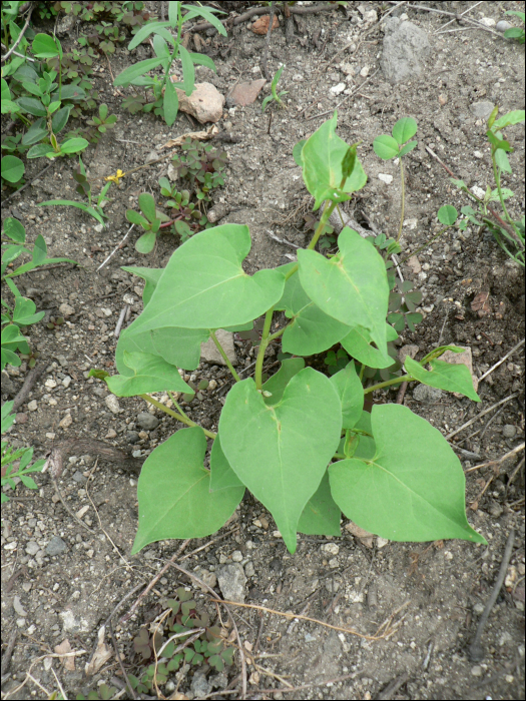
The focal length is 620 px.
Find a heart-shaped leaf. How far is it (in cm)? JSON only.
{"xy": [283, 444], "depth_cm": 28.7}
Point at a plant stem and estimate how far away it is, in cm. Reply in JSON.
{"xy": [402, 199], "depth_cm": 41.4}
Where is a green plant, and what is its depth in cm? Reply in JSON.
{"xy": [299, 401], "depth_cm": 30.0}
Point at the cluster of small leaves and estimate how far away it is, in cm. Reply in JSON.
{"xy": [499, 194], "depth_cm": 36.4}
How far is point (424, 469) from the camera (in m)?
0.30
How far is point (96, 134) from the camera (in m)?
0.43
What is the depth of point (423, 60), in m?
0.45
